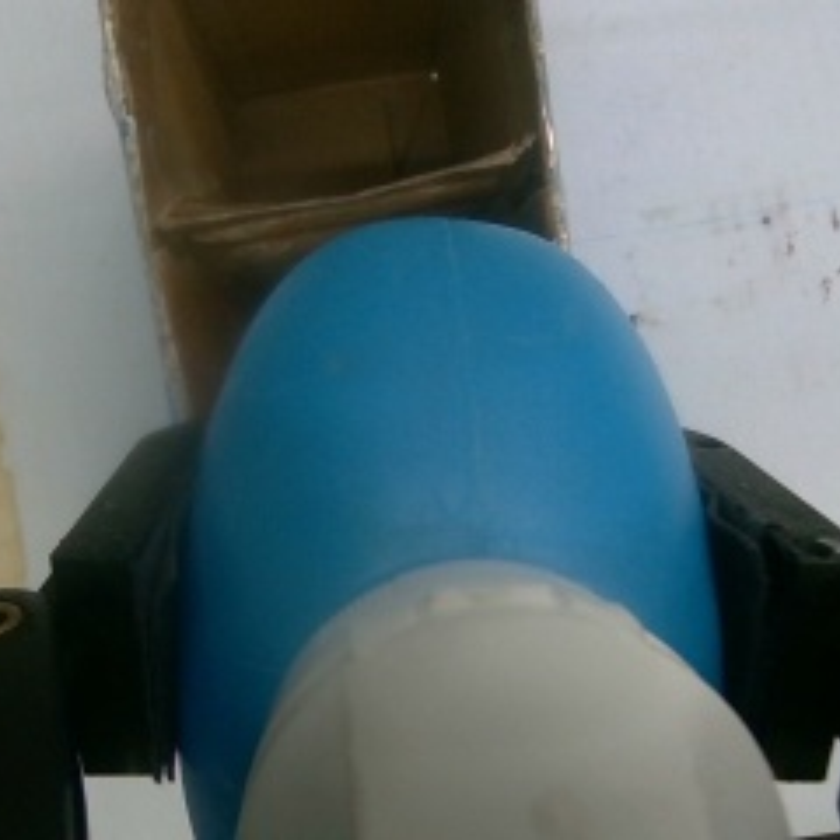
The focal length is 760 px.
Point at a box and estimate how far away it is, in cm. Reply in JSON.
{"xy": [327, 113], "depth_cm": 34.8}
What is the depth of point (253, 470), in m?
0.082
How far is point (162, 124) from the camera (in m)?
0.219
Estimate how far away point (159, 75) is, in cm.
22.3
